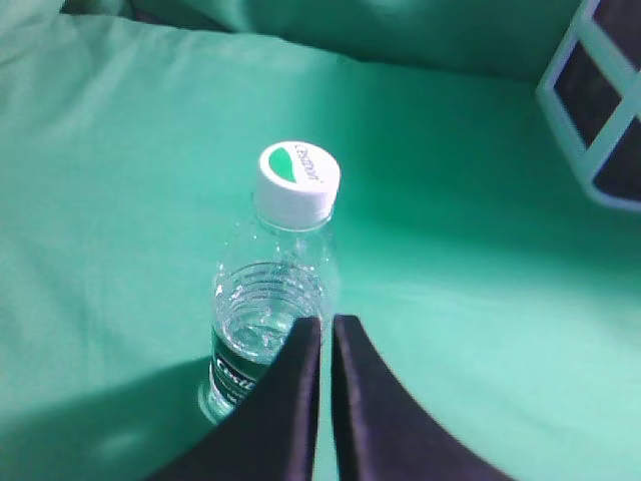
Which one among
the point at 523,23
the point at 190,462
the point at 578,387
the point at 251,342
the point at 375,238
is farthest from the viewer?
the point at 523,23

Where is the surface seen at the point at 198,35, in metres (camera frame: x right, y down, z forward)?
(-0.153, -0.237, 0.624)

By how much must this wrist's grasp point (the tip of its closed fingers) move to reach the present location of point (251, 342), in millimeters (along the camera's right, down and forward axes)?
(-34, 23, 106)

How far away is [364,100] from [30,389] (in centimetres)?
43.4

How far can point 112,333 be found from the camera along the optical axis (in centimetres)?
31.9

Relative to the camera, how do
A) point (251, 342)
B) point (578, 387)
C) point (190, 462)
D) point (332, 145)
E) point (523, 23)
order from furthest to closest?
point (523, 23) > point (332, 145) > point (578, 387) > point (251, 342) > point (190, 462)

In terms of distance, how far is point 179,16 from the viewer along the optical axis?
0.629 metres

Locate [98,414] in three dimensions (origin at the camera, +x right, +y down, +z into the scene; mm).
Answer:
(-126, 108, 282)

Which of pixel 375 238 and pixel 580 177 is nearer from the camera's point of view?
pixel 375 238

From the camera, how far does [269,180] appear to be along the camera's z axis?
177 millimetres

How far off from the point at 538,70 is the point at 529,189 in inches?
9.74

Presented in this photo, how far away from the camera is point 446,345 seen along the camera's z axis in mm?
350

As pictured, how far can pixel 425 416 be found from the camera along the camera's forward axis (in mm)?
77

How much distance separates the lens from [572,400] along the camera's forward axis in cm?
33.4

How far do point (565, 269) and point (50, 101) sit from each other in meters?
0.502

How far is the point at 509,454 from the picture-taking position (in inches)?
11.84

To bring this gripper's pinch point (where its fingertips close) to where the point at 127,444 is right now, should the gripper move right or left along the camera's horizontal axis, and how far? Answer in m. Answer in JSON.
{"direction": "left", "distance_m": 0.108}

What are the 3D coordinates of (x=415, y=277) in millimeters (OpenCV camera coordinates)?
(75, 42, 392)

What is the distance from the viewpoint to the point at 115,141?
0.457 metres

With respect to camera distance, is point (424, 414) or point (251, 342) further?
point (251, 342)

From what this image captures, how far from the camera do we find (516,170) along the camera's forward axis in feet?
1.710

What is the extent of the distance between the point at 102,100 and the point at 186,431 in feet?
1.163

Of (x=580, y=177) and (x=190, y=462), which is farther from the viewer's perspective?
(x=580, y=177)

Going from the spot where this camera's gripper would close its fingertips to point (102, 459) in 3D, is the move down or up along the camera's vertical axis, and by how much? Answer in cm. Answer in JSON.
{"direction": "down", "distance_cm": 9.4}

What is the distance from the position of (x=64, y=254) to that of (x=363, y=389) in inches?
13.14

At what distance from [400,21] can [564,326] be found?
0.421 meters

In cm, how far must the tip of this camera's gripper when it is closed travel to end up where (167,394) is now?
21.0
